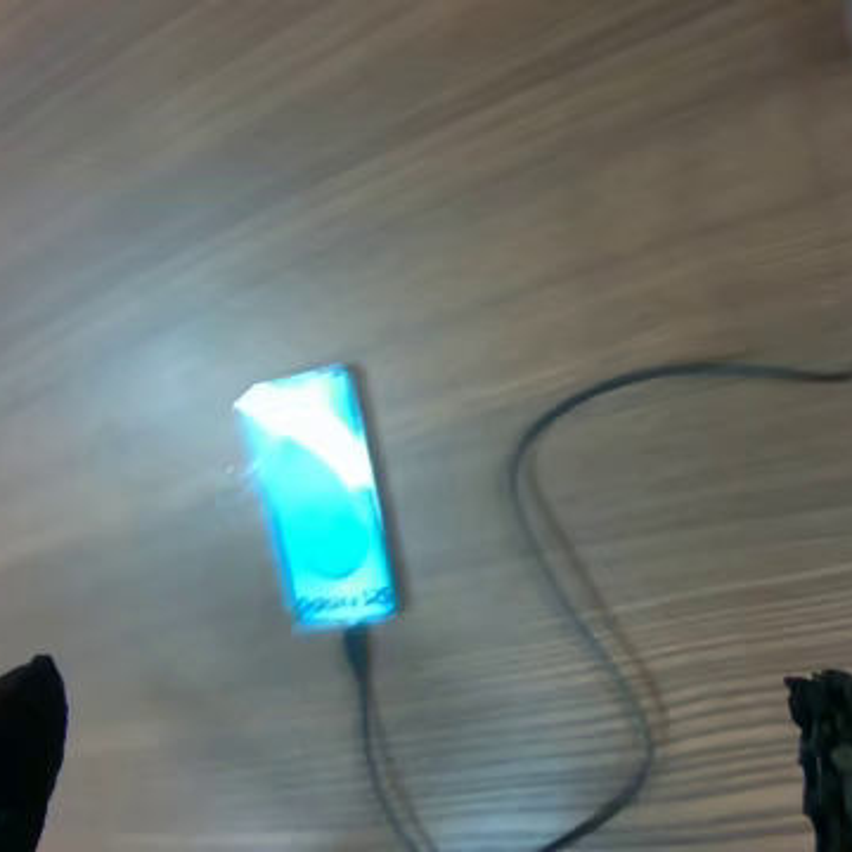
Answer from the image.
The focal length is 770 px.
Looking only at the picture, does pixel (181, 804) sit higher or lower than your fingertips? lower
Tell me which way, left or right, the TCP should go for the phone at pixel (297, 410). left
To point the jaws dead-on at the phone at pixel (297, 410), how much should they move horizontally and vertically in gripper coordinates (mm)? 83 mm to the left, 109 mm down
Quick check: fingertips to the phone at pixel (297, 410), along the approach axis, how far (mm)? approx. 341 mm
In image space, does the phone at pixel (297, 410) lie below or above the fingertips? above
